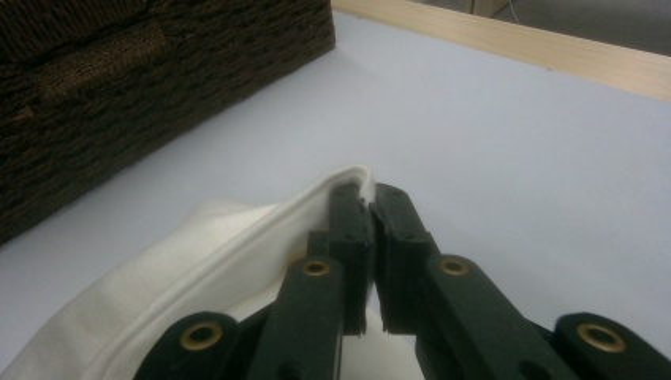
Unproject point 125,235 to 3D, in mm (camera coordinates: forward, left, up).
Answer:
(221, 135, -28)

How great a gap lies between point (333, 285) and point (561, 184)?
18.6 cm

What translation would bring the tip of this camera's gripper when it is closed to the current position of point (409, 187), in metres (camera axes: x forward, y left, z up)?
(0.099, -0.037, 0.011)

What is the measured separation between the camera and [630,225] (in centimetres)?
17.4

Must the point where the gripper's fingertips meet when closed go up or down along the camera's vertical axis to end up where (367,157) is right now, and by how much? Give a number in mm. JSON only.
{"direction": "up", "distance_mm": 31}

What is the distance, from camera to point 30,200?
0.226 m

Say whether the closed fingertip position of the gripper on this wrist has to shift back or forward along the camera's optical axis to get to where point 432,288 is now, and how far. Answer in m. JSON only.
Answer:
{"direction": "back", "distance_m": 0.045}

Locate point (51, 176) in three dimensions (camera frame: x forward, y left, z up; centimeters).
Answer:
(22.8, 19.0, 1.0)

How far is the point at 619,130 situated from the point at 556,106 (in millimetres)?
40

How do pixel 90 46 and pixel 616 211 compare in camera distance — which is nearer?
pixel 616 211

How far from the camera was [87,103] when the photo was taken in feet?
0.723

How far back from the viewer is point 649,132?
211 millimetres

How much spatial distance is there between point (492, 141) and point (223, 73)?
0.207 metres

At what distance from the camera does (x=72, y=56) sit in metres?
0.201

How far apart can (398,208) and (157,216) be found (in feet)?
0.629

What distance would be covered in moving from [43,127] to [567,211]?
1.026ft

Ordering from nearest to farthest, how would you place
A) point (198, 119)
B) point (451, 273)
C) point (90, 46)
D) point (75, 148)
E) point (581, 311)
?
1. point (451, 273)
2. point (581, 311)
3. point (90, 46)
4. point (75, 148)
5. point (198, 119)

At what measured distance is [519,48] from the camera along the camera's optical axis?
32.3 centimetres

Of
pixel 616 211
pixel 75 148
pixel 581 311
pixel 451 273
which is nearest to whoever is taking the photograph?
pixel 451 273

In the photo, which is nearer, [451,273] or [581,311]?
[451,273]

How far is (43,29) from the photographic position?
18.7 cm

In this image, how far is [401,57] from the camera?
307 mm

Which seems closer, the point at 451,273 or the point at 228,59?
the point at 451,273

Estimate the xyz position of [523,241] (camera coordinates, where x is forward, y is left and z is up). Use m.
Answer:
(0.178, -0.098, -0.026)

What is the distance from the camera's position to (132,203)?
0.785 feet

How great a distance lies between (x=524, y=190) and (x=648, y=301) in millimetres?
73

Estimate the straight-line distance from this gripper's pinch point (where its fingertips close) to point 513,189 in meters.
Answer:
0.130
